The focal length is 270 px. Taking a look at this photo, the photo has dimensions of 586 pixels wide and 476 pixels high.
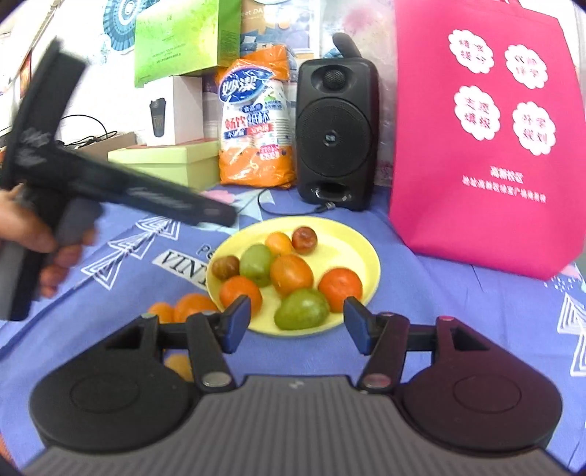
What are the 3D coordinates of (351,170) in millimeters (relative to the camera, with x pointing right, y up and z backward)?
(82, 93, -381)

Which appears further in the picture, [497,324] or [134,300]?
[134,300]

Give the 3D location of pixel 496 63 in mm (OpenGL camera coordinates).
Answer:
(274, 234, -237)

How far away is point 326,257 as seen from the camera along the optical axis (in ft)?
1.033

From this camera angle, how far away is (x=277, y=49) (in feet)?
1.436

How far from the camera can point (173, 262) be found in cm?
31.2

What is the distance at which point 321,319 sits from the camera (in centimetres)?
21.3

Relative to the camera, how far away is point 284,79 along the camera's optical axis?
450 mm

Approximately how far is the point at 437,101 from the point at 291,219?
24.4 centimetres

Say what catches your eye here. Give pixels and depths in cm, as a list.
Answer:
- pink bag (486, 138): 25.9 cm
- yellow plate (361, 253): 30.5 cm
- orange bag (255, 120): 45.6 cm
- black speaker (335, 131): 36.6 cm

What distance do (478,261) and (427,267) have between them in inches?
2.90

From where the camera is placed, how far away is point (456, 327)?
79 millimetres

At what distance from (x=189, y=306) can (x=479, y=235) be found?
324mm

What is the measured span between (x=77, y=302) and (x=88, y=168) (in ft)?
0.712

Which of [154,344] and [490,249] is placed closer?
[154,344]

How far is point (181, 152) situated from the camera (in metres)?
0.435

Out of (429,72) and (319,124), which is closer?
(429,72)

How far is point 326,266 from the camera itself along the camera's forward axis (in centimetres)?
30.1
